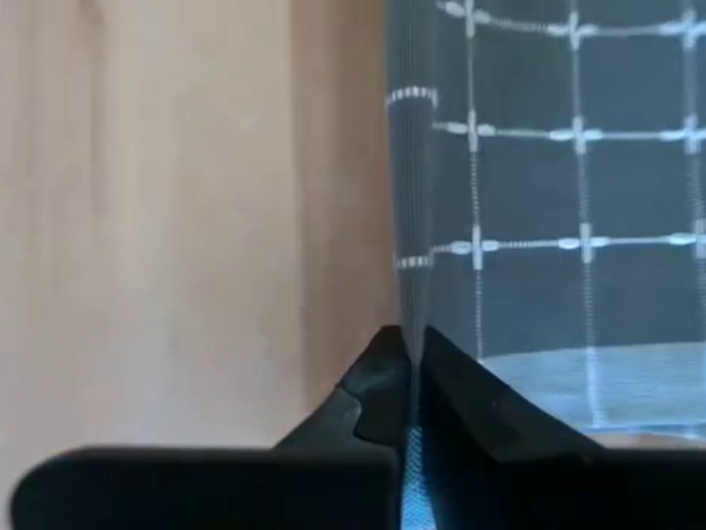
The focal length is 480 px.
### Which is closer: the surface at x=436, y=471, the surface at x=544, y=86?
surface at x=436, y=471

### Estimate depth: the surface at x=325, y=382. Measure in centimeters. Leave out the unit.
13.5

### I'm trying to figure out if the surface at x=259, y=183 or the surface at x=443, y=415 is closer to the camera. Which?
surface at x=443, y=415

